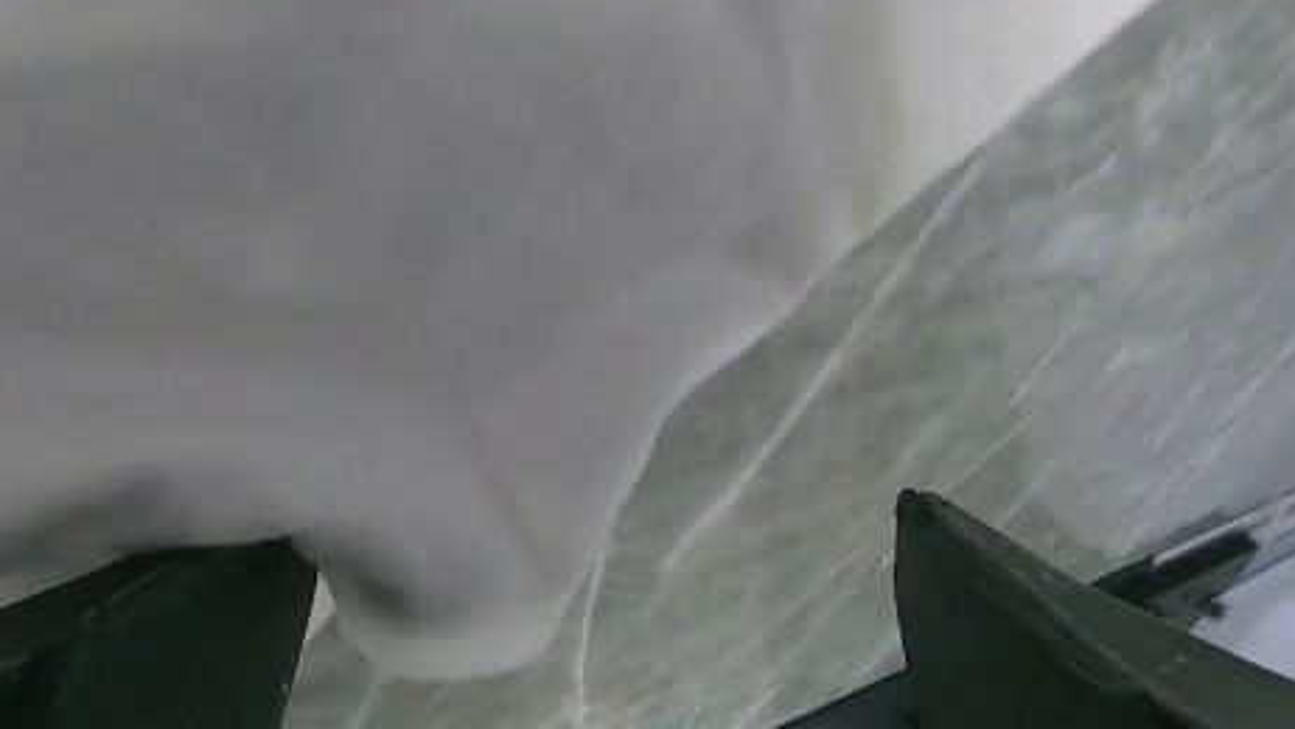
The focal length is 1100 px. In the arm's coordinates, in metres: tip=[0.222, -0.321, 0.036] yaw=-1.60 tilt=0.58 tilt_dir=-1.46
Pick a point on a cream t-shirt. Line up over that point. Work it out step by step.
Cream t-shirt: at (315, 121)
Going straight down, the gripper lands at: (520, 399)
Offset right in the image ≈ -0.020 m
Offset up in the image ≈ 0.055 m
Image right, in the arm's axes = (cos(yaw), sin(yaw)) = (cos(-1.60), sin(-1.60)) = (-0.029, -1.000)
Image up, in the arm's axes = (-sin(yaw), cos(yaw)) = (1.000, -0.029)
Move = offset right * image right + offset up * image up = -0.020 * (-0.029, -1.000) + 0.055 * (1.000, -0.029) = (0.056, 0.018) m
Target = tip + move = (0.222, -0.321) + (0.056, 0.018) = (0.278, -0.303) m
Distance to move = sqrt(0.056^2 + 0.018^2) = 0.059 m
Lined up to begin with (within 0.02 m)? 0.059 >= 0.02, so no
